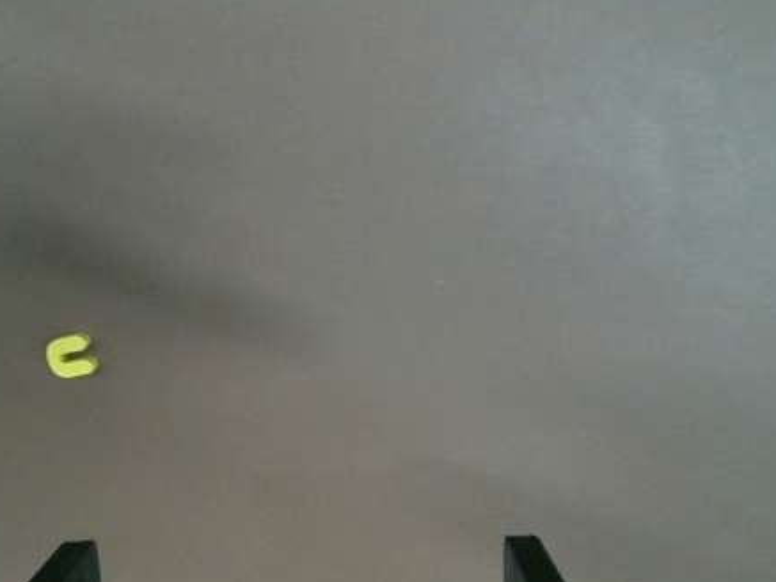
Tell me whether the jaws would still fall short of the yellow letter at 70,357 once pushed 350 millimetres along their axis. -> No
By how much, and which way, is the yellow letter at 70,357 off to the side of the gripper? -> Left 5.7 inches
